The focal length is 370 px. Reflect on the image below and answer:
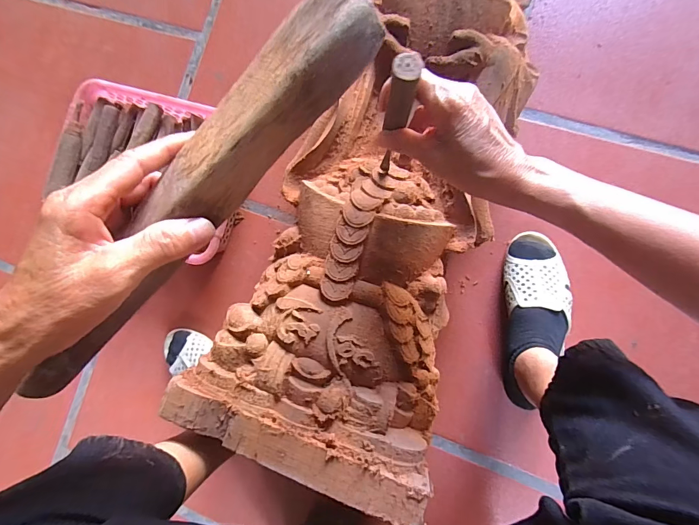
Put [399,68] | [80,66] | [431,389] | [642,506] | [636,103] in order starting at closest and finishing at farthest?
[642,506] < [399,68] < [431,389] < [636,103] < [80,66]

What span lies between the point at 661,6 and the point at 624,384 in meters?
0.617

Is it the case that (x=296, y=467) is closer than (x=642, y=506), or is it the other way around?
(x=642, y=506)

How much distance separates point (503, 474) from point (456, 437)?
0.077 m

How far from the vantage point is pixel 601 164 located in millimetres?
552

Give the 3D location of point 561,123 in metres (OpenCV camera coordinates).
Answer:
(0.323, -0.211, 0.563)

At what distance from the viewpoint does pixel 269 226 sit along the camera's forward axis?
62.7 centimetres

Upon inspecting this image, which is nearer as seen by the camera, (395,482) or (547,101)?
(395,482)

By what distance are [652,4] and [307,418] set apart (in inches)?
29.82

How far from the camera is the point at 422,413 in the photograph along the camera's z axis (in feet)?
1.379

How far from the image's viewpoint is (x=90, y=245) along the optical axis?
199mm

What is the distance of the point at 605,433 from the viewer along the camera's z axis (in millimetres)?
239

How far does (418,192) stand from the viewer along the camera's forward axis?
0.426m

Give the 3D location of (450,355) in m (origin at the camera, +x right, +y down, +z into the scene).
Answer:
(0.158, 0.144, 0.579)

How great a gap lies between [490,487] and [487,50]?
22.71 inches

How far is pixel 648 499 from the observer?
17.8 cm

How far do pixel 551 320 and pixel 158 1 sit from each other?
86.9 centimetres

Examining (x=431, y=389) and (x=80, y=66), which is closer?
(x=431, y=389)

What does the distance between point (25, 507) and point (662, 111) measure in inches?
32.96

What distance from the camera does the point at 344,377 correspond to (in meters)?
0.390

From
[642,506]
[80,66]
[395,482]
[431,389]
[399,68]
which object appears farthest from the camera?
[80,66]

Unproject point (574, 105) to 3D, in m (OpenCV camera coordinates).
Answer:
(0.343, -0.240, 0.565)

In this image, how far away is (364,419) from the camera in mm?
378
